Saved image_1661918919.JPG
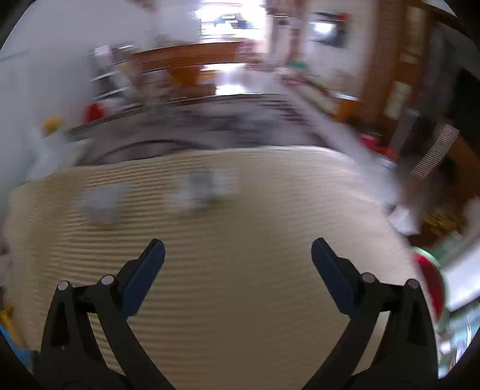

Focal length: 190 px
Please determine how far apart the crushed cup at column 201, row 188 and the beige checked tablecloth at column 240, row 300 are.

13.7 centimetres

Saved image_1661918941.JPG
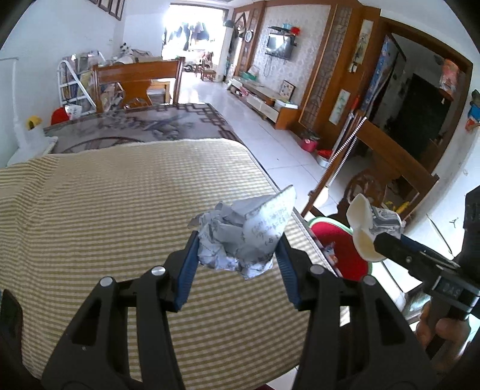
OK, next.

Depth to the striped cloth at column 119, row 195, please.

30.6 centimetres

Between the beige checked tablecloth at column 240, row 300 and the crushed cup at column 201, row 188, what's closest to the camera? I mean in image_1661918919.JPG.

the beige checked tablecloth

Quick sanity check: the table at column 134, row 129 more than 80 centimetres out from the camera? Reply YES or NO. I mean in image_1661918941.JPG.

NO

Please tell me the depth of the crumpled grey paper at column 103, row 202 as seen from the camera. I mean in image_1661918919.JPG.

19.0 centimetres

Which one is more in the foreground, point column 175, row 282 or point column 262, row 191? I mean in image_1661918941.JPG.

point column 175, row 282

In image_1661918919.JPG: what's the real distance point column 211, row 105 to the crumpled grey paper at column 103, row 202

41.8 centimetres

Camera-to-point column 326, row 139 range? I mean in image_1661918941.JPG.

221.1 centimetres

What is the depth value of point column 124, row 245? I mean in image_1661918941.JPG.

24.2 centimetres

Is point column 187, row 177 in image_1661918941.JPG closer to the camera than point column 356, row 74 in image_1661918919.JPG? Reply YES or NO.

YES

